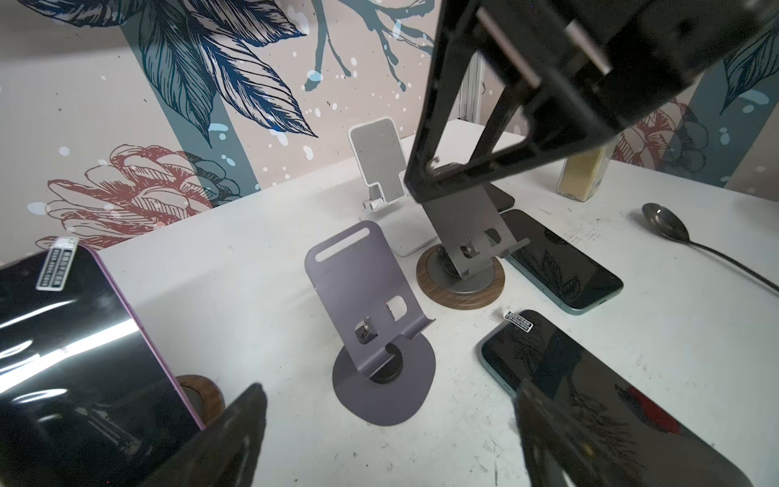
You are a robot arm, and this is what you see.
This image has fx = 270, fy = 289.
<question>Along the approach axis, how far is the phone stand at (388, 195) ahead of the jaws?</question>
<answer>10.5 inches from the fingertips.</answer>
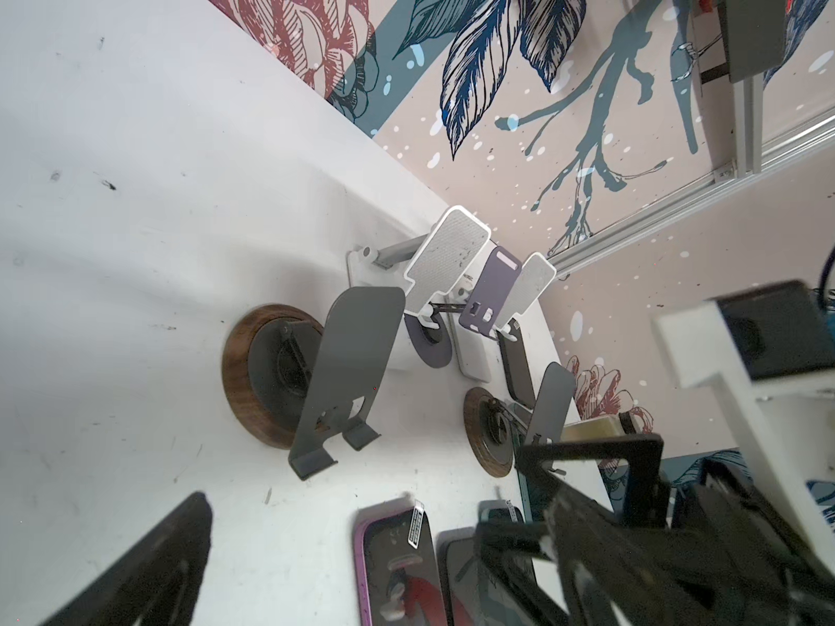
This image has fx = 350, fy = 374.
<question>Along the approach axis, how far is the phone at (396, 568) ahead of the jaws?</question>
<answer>2.9 inches from the fingertips.</answer>
